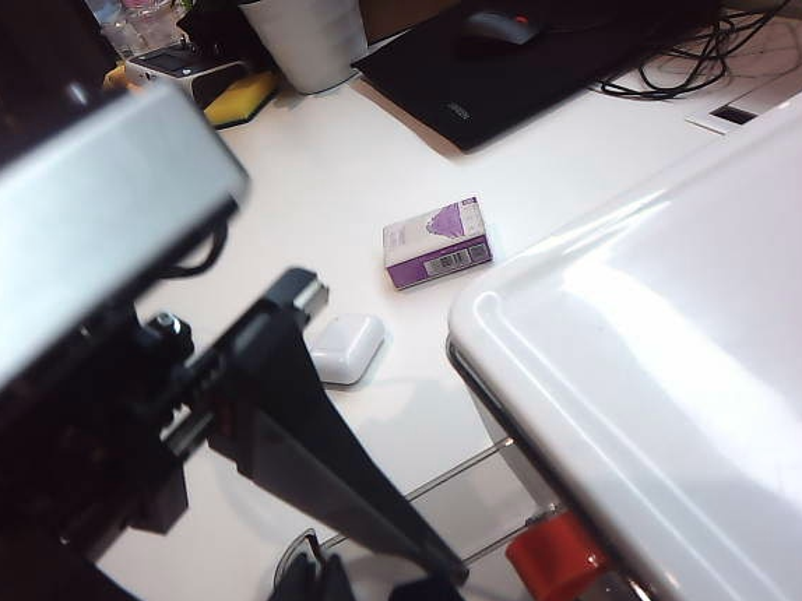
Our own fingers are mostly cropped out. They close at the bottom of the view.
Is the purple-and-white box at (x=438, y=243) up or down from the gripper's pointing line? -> Move the gripper down.
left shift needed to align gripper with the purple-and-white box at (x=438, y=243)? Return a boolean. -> False
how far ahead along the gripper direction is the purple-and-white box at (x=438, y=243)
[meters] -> 0.352 meters along the approach axis.
